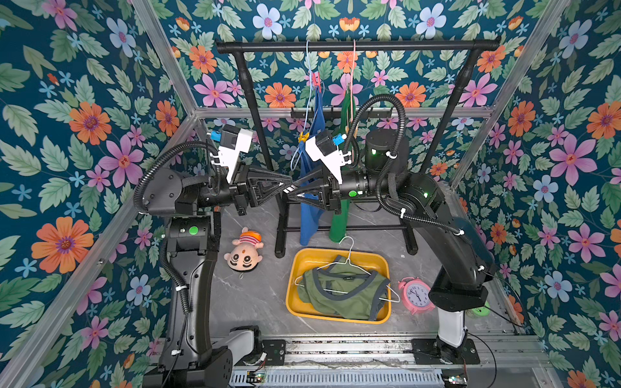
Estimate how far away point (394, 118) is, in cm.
99.7
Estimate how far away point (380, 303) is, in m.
0.821
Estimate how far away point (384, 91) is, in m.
0.901
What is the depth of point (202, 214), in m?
0.419
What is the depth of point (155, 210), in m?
0.347
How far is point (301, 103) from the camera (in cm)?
93.7
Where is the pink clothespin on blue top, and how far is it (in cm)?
(316, 76), 85.4 cm
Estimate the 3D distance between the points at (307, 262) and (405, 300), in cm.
38.7
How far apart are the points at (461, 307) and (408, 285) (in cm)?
39.7
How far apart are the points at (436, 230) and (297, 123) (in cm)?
78.5
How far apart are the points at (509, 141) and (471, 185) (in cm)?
28.3
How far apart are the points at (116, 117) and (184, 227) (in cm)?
46.7
